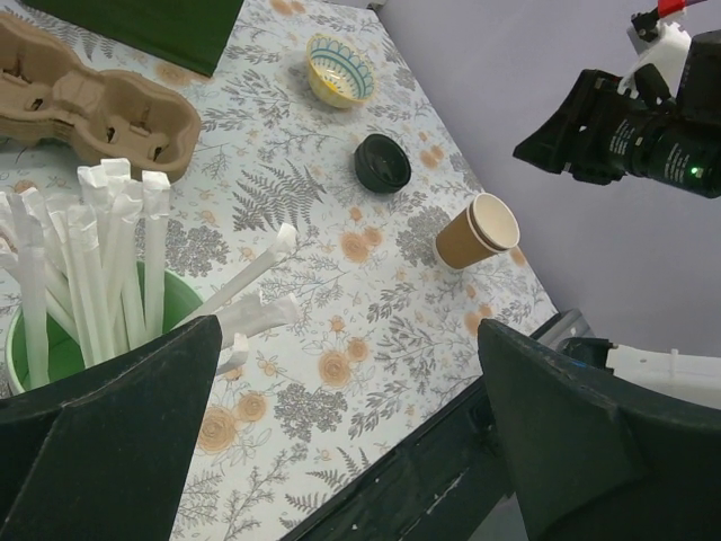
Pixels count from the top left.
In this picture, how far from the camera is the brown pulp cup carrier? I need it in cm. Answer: Estimated at 44.4 centimetres.
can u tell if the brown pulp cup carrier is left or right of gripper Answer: Left!
